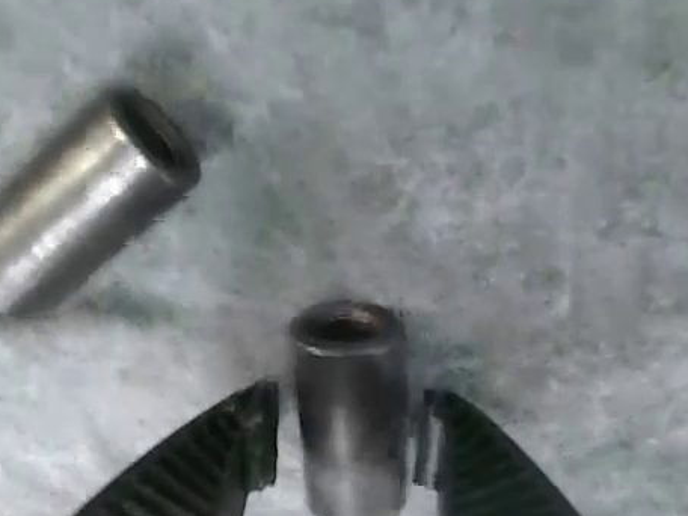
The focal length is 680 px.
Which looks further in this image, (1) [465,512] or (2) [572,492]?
(2) [572,492]

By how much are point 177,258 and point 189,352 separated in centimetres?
1.7

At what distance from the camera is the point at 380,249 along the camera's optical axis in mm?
111

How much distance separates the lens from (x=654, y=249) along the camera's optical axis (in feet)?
0.359

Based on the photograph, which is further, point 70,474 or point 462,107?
point 70,474

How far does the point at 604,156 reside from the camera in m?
0.104

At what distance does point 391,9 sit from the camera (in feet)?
0.321

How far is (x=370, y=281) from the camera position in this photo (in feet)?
0.371

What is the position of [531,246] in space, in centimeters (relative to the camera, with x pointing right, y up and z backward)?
(3.0, 0.2, -11.0)

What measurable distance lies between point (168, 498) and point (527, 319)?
0.064 meters

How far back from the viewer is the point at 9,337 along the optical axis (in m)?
0.117

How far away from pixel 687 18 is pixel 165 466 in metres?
0.097

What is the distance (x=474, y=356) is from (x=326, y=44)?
2.24 inches

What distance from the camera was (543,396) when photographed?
11.9 centimetres

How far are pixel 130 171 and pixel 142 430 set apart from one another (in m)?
0.055

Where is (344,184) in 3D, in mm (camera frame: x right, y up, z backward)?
(0, 11, -107)

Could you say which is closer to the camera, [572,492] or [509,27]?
[509,27]

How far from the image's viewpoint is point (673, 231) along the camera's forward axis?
0.355 feet

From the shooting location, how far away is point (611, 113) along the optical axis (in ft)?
0.335

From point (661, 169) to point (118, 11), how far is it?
83 millimetres

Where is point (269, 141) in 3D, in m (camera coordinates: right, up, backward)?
(-0.011, 0.018, -0.105)
